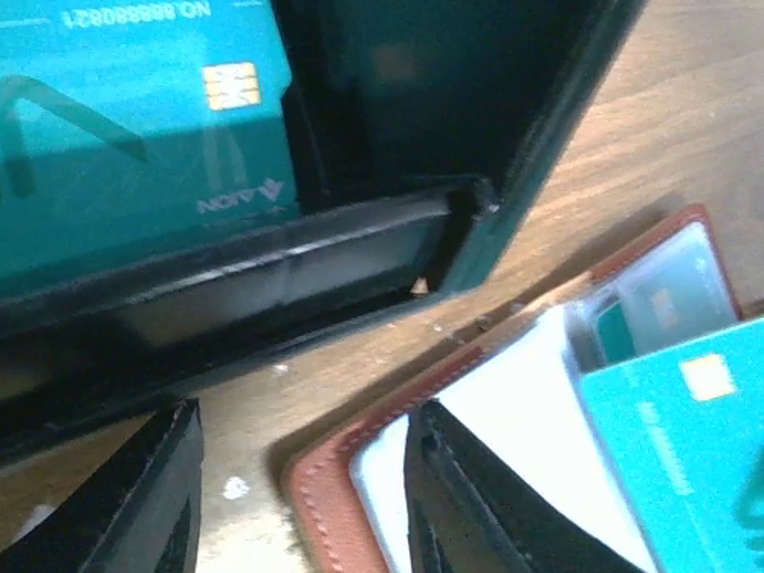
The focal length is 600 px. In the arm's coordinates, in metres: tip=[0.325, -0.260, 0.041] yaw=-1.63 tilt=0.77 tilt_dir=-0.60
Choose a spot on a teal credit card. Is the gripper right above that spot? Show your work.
Teal credit card: at (688, 417)
Spot straight below the gripper: (237, 421)
Error right in the picture ~ 0.105 m
Error up in the picture ~ -0.004 m
Picture right, in the arm's axes = (cos(yaw), sin(yaw)) = (cos(-1.63), sin(-1.63)) = (-0.059, -0.998)
Picture up, in the arm's axes = (-sin(yaw), cos(yaw)) = (0.998, -0.059)
Move = error right * picture right + error up * picture up = 0.105 * (-0.059, -0.998) + (-0.004) * (0.998, -0.059) = (-0.010, -0.105) m
Target = tip + move = (0.325, -0.260) + (-0.010, -0.105) = (0.315, -0.365) m
Distance to move = sqrt((-0.010)**2 + (-0.105)**2) = 0.105 m
Lined up (within 0.02 m)? 0.105 >= 0.02, so no
